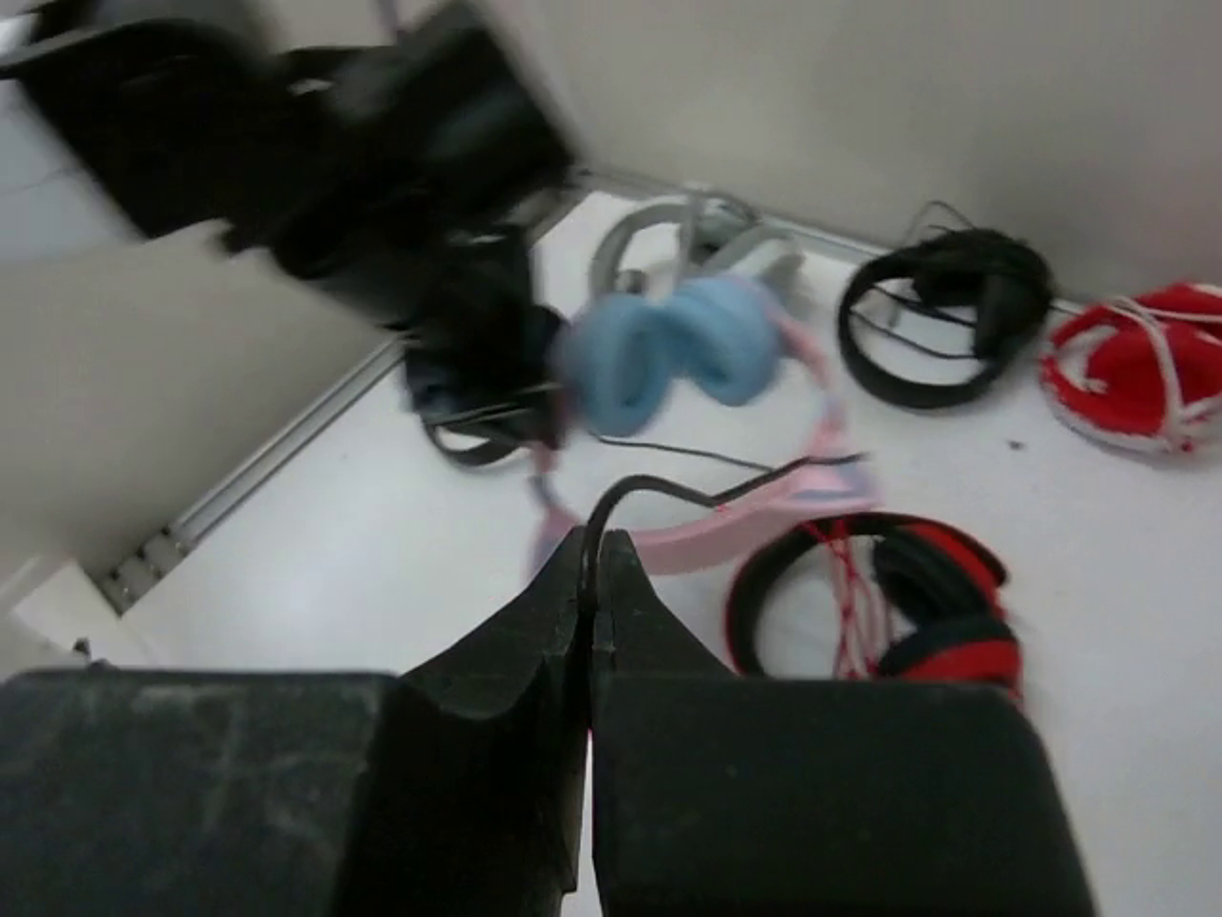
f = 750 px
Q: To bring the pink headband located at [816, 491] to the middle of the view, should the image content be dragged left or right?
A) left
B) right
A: A
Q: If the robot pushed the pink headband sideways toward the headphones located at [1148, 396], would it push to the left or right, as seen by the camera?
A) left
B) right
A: B
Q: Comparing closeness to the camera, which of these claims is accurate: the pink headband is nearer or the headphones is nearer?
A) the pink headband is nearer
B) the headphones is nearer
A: A
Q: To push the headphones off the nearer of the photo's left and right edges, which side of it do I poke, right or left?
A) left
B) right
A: A
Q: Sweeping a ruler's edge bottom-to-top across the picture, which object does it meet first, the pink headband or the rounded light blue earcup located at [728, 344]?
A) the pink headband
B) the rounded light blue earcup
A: A
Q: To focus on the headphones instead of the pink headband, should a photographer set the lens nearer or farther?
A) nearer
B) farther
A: B
